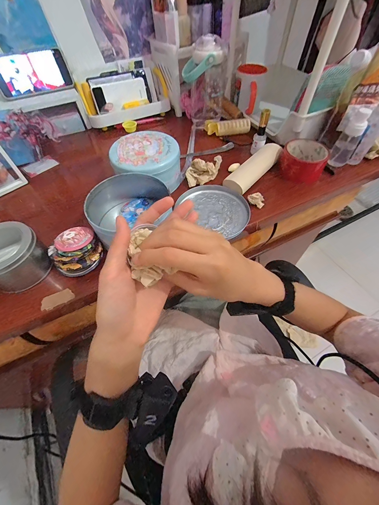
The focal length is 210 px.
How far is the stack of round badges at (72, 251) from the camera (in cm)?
32.5
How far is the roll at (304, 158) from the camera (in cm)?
45.2
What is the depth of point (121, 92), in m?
0.555
